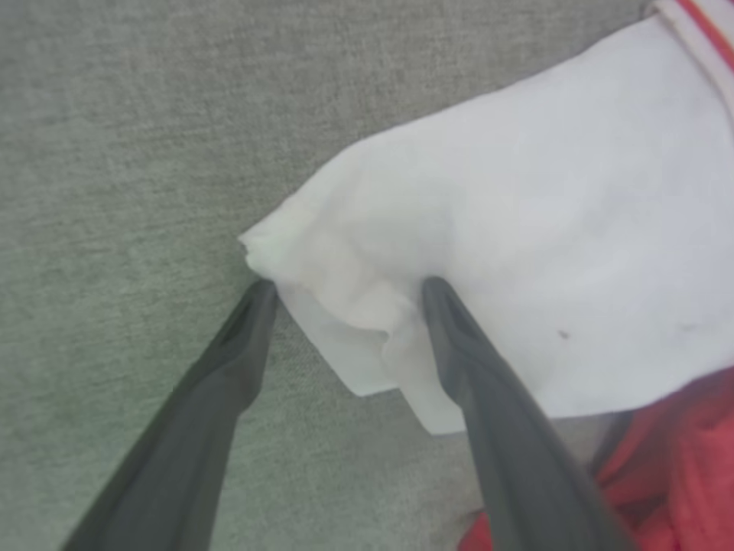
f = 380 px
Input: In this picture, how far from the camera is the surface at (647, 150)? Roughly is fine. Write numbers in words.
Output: Ten centimetres
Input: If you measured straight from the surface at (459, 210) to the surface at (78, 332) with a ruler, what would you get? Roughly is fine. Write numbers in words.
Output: Ten centimetres
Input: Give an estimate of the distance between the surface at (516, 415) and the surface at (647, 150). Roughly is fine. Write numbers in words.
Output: Nine centimetres
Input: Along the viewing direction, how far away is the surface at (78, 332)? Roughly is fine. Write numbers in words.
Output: Nine centimetres
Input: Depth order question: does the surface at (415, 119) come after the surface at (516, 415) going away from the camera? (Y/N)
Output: Y
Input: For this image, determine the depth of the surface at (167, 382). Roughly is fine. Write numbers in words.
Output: Ten centimetres
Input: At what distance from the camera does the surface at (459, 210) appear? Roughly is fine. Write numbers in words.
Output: Ten centimetres
